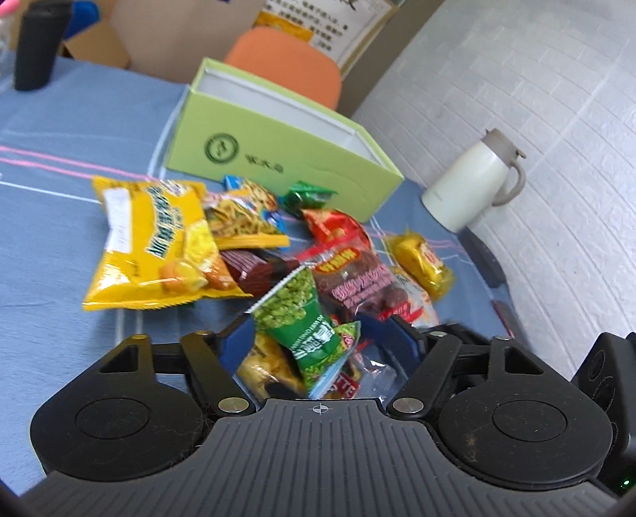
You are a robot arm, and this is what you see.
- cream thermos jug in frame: Yes.
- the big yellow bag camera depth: 14.4 cm.
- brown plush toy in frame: No.
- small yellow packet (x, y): (x=421, y=259)
